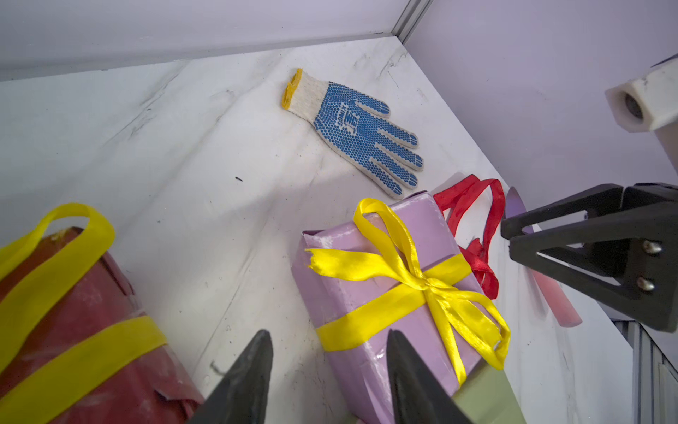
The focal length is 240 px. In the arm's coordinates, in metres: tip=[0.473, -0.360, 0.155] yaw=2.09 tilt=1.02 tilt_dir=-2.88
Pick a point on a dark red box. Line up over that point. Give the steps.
Dark red box: pixel (84, 300)
Spot straight below the gripper: (273, 346)
Offset right in the picture ≈ -0.103 m
Offset up in the picture ≈ 0.017 m
Picture right, in the arm's axes = (cos(yaw), sin(yaw)) = (cos(2.09), sin(2.09)) = (-0.496, 0.868)
Picture up, in the arm's axes = (-sin(yaw), cos(yaw)) = (-0.868, -0.496)
Move = offset right · picture right + offset up · picture up = -0.103 · (-0.496, 0.868) + 0.017 · (-0.868, -0.496) = (0.036, -0.098) m
New position = tip + move = (0.473, -0.360) + (0.036, -0.098) = (0.509, -0.458) m
Length of the move = √(0.036² + (-0.098)²) = 0.104 m
Lined up before moving (within 0.02 m)? 0.104 ≥ 0.02, so no
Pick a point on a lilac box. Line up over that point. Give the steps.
Lilac box: pixel (340, 292)
Spot straight below the gripper: (273, 346)
Offset right in the picture ≈ 0.026 m
Offset up in the picture ≈ 0.030 m
Picture right, in the arm's axes = (cos(yaw), sin(yaw)) = (cos(2.09), sin(2.09)) = (-0.496, 0.868)
Picture up, in the arm's axes = (-sin(yaw), cos(yaw)) = (-0.868, -0.496)
Move = offset right · picture right + offset up · picture up = 0.026 · (-0.496, 0.868) + 0.030 · (-0.868, -0.496) = (-0.039, 0.008) m
New position = tip + move = (0.473, -0.360) + (-0.039, 0.008) = (0.434, -0.352) m
Length of the move = √((-0.039)² + 0.008²) = 0.040 m
Lined up before moving (within 0.02 m)? 0.040 ≥ 0.02, so no
